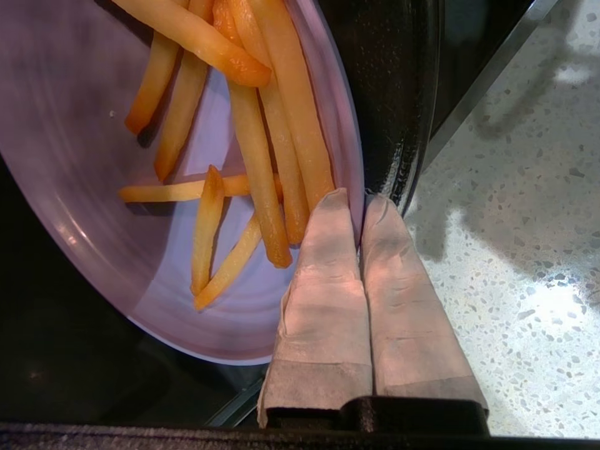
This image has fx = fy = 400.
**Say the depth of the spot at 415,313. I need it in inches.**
3.3 in from the camera.

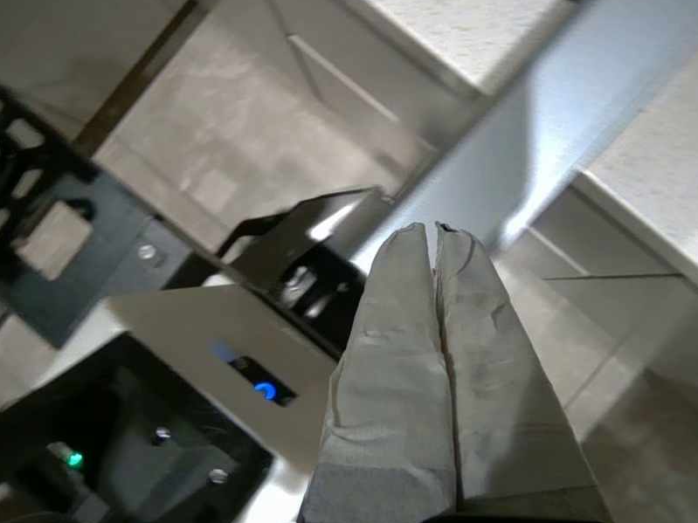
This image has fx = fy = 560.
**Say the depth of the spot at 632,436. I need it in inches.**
46.8 in from the camera.

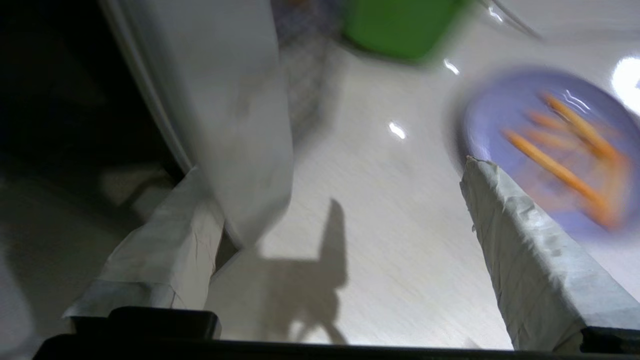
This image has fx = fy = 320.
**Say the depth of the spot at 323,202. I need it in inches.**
10.9 in from the camera.

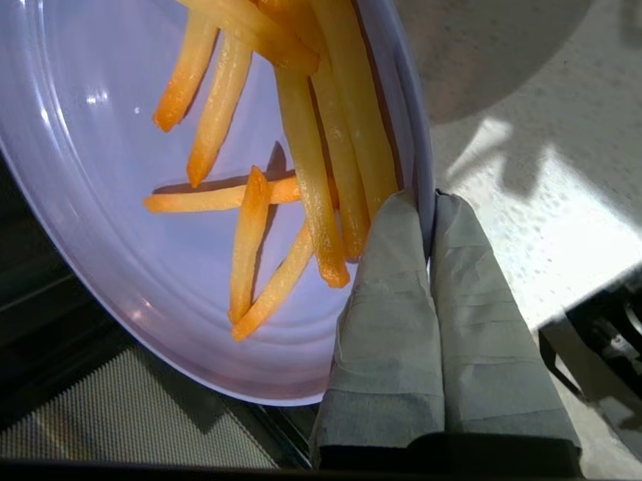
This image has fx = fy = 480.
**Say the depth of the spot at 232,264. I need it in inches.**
7.3 in from the camera.

